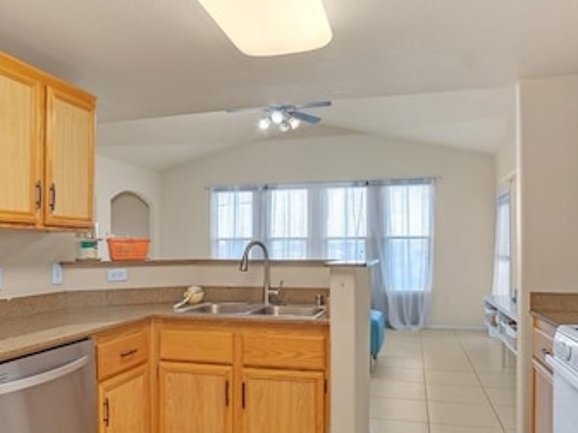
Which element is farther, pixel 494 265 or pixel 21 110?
pixel 494 265

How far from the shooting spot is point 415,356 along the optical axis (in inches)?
197

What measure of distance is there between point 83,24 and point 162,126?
3842mm

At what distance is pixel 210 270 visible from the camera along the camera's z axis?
2906 millimetres

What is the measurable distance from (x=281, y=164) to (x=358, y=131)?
134 cm

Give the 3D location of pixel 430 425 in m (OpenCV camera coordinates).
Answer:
(0.99, 1.47, 3.08)

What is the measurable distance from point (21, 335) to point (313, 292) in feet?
5.15

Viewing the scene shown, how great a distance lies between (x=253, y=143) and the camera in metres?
7.37

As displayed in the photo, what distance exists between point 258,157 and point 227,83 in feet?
15.1

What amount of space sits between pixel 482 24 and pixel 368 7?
0.55m

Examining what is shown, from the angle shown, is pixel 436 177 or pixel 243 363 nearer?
pixel 243 363

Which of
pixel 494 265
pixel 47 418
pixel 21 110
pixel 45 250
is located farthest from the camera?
pixel 494 265

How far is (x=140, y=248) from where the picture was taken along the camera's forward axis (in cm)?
291

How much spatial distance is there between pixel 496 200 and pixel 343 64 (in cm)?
457

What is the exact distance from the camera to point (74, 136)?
2.49 m

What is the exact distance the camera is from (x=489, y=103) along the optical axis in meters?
4.39

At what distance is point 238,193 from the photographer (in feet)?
24.4

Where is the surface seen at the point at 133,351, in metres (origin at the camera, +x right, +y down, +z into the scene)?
(-0.82, 0.71, 2.30)

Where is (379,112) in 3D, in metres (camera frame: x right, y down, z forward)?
(1.04, -1.19, 5.28)

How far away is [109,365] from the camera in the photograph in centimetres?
212

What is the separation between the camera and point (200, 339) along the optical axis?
2.38 m

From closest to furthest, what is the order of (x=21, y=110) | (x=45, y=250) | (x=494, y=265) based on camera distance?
1. (x=21, y=110)
2. (x=45, y=250)
3. (x=494, y=265)

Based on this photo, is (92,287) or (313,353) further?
(92,287)
